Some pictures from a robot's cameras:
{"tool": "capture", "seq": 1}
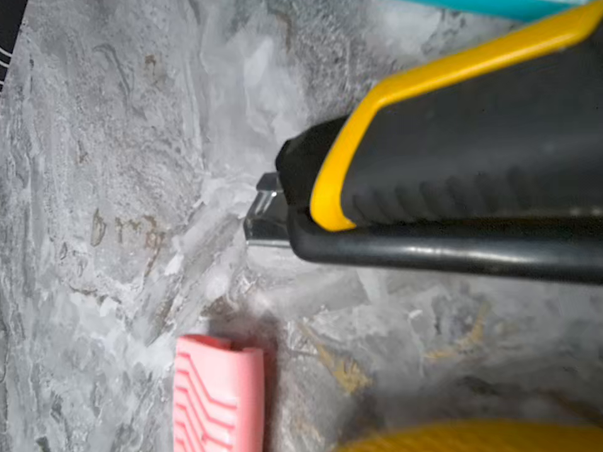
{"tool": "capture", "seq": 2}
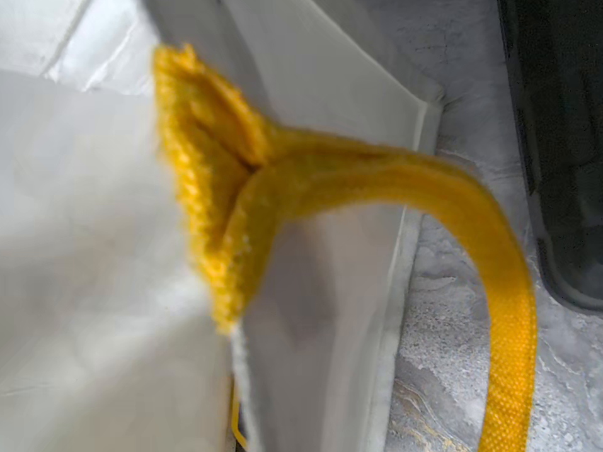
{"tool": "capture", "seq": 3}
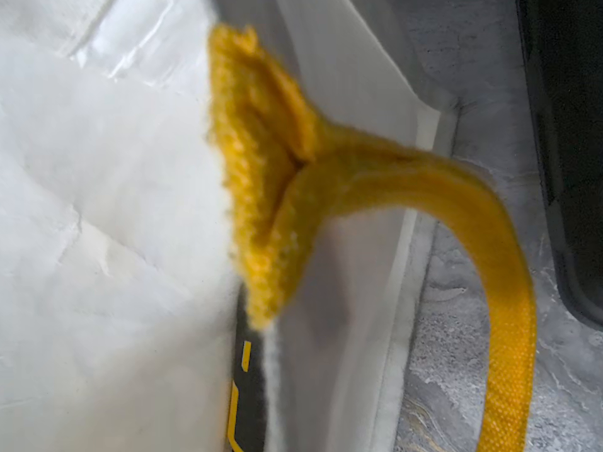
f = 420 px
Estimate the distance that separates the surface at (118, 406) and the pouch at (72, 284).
~0.089m
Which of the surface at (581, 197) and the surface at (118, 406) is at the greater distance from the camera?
The surface at (118, 406)
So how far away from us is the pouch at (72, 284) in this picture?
~0.229m
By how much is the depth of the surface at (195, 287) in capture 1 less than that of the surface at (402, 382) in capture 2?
0.130m
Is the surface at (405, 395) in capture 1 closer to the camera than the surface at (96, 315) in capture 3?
Yes
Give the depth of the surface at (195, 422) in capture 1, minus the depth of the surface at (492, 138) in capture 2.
-0.151m
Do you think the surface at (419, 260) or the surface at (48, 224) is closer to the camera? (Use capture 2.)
The surface at (48, 224)
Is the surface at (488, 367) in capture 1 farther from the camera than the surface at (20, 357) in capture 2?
No
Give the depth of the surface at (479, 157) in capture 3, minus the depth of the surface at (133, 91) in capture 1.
0.082m
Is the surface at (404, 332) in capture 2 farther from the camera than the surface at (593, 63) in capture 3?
Yes
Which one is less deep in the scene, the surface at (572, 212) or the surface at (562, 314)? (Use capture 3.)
The surface at (572, 212)
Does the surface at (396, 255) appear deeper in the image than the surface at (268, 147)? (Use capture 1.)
No
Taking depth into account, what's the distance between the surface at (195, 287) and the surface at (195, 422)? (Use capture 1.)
~0.043m
